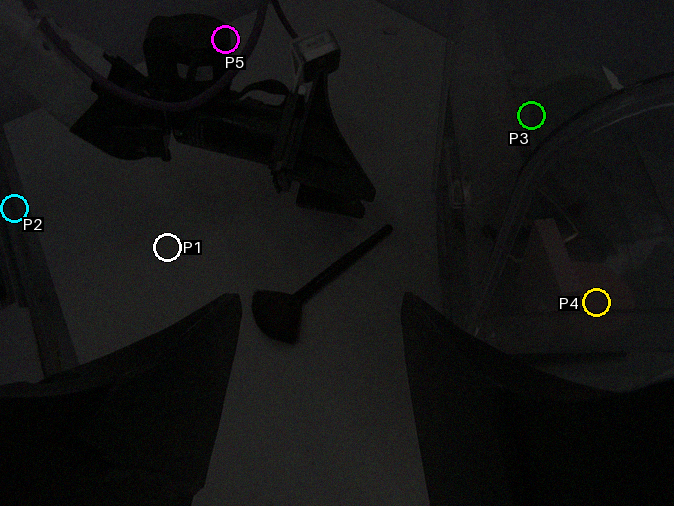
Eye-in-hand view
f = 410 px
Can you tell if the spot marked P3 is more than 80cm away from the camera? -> No.
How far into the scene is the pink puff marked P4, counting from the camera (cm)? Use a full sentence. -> The scene depth at the pink puff marked P4 is 28.7cm.
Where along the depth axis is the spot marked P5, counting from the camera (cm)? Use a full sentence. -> Relative to the camera, the spot marked P5 sits at a depth of 34.5cm.
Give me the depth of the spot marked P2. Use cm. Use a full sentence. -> In camera coordinates, the spot marked P2 has a depth of 58.9cm.
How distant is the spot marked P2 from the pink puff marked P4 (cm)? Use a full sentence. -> As the crow flies, the pink puff marked P4 to the spot marked P2 is 72.2cm.
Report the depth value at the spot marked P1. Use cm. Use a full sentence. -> The distance from the camera to the spot marked P1 is 51.7cm.
